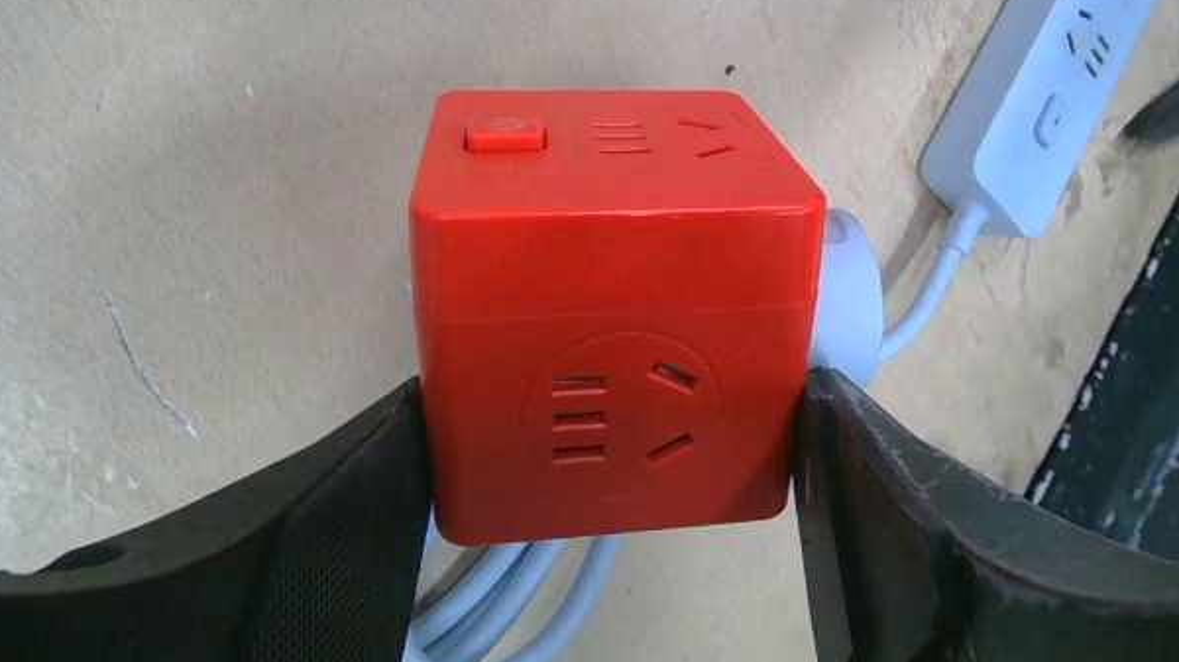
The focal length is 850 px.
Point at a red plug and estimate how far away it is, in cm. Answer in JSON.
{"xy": [617, 209], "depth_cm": 11.4}
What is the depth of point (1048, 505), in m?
0.335
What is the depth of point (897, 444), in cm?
10.7
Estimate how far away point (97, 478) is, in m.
0.177
